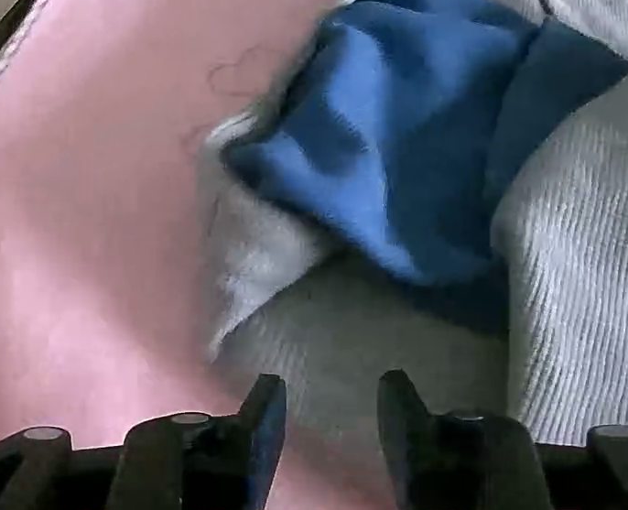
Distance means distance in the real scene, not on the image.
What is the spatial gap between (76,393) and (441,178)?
0.14 meters

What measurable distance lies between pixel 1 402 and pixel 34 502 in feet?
0.37

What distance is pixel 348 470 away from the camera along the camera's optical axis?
18.1 cm

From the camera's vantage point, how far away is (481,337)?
0.21 m

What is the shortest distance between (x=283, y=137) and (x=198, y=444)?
0.397 feet

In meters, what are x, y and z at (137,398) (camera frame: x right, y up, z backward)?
(-0.049, -0.040, -0.182)

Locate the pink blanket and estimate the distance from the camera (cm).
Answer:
(72, 150), 22.6 cm

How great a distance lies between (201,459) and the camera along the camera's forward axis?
0.10 metres

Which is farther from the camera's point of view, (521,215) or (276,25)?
(276,25)

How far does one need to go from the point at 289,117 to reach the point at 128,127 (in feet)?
0.22

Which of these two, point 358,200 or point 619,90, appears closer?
point 358,200

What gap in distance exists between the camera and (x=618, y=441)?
89mm

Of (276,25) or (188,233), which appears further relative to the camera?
(276,25)

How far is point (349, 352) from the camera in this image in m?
0.20

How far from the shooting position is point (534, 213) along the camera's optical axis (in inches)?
7.91

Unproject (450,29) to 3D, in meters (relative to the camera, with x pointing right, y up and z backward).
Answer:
(0.052, 0.085, -0.246)

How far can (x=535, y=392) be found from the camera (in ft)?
0.57

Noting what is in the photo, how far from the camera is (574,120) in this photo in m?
0.23
